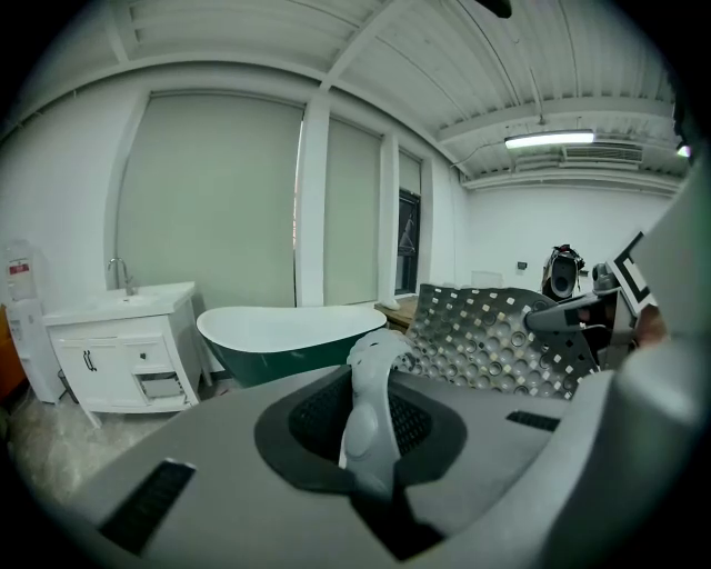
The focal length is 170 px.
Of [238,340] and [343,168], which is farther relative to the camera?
[343,168]

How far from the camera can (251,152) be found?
1096mm

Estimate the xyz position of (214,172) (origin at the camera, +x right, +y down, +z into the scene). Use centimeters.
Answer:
(-111.6, -89.2, 97.0)

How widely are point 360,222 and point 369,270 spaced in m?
0.574

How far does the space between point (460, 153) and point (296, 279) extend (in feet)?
11.054

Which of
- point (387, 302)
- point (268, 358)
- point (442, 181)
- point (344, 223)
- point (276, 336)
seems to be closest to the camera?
point (268, 358)

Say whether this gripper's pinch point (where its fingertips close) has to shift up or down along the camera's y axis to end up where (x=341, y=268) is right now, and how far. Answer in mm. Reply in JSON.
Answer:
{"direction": "up", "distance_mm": 220}

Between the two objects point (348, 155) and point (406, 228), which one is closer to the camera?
point (348, 155)

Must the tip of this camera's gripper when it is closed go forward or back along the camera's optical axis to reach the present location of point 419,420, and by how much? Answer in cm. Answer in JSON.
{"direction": "back", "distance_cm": 4.9}

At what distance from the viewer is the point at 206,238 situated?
1.048 meters

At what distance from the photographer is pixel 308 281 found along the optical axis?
1448 mm

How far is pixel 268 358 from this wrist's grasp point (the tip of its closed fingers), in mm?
702

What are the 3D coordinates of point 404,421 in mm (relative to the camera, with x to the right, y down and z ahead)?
(26, 71, 70)

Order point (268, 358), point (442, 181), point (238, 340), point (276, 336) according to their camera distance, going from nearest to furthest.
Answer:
1. point (268, 358)
2. point (238, 340)
3. point (276, 336)
4. point (442, 181)

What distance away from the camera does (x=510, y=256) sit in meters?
2.533

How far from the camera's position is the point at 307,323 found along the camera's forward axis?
1.389 metres

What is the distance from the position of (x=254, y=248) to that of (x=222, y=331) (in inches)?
29.20

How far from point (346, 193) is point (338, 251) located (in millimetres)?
634

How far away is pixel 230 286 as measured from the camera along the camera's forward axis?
121.7 cm

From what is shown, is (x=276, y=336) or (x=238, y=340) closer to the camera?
(x=238, y=340)

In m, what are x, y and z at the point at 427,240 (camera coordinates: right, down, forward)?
(1.132, -0.673, 2.452)

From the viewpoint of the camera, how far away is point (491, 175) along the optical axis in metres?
2.539

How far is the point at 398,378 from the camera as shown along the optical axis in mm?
89

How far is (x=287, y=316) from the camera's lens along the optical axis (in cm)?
131.7

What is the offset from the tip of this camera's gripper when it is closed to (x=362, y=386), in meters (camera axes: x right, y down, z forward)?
(-0.003, 0.010, -0.016)

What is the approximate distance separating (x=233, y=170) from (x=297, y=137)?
2.267ft

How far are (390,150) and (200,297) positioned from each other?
252.3 cm
